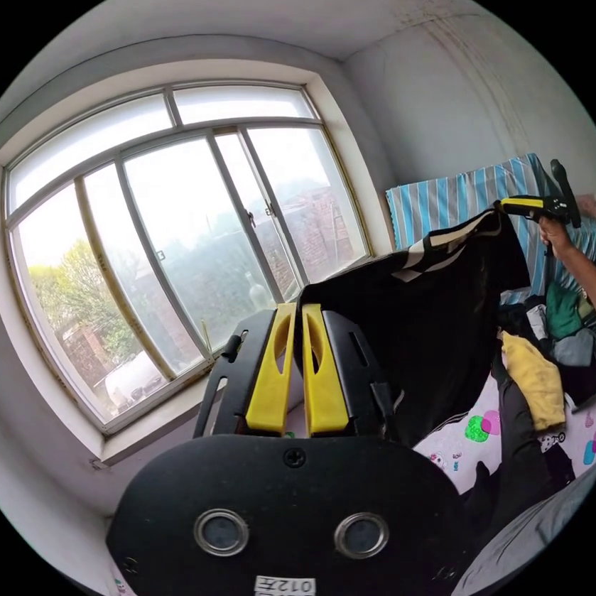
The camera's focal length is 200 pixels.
estimated depth of point column 380, row 162:
50.8 in
3D dist point column 160, row 171 to point column 380, row 162:
58.6 in
point column 421, row 194 / point column 301, row 263 distance:
34.1 in
farther target (point column 160, row 331, point column 421, row 194):
point column 421, row 194
how much farther point column 247, row 182 is than point column 160, row 171:
10.8 in
depth to point column 301, row 263:
46.6 in
point column 149, row 150 observed depth:
25.4 in
